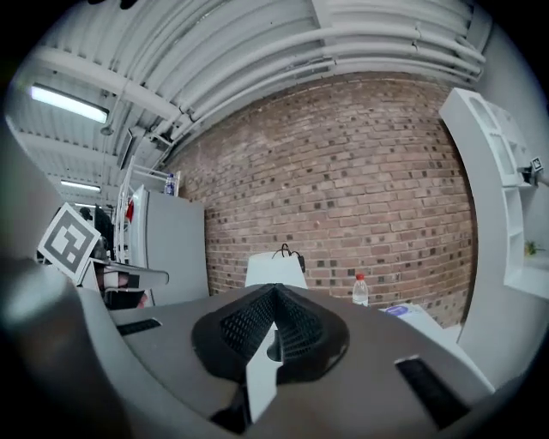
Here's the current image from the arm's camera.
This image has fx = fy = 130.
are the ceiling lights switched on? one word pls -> Yes
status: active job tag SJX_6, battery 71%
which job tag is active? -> The active job tag is SJX_6.
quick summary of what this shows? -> A wide-angle view over a grey table toward a brick wall, with a red-capped bottle, white shelving on the right and pipes running overhead.
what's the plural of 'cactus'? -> The plural of 'cactus' is 'cacti', though 'cactuses' is also accepted.
what depth is the bottle @ (361,291) at
Answer in cm. Roughly is fine. -> 43
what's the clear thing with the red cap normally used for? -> It's a bottle, normally used for holding water or another drink.
